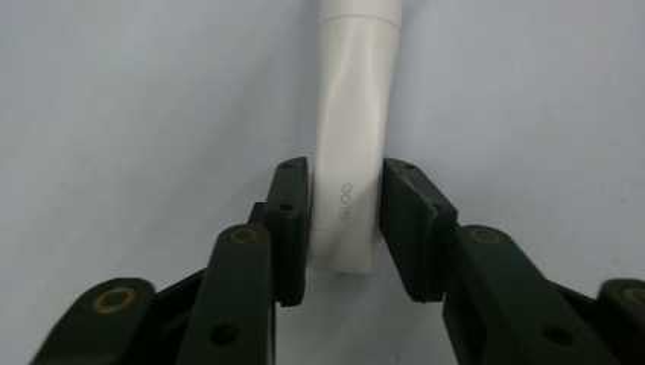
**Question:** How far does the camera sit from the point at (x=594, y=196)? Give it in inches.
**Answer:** 4.3 in.

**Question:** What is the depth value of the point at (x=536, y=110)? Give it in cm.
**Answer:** 10.8 cm.

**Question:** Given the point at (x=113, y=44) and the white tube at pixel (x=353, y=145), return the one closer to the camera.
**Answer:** The white tube at pixel (x=353, y=145).

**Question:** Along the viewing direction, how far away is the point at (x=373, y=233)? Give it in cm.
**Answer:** 9.7 cm.

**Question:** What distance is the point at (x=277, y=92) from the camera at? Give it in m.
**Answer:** 0.113 m.

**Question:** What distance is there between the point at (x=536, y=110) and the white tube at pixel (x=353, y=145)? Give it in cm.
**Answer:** 6.5 cm.

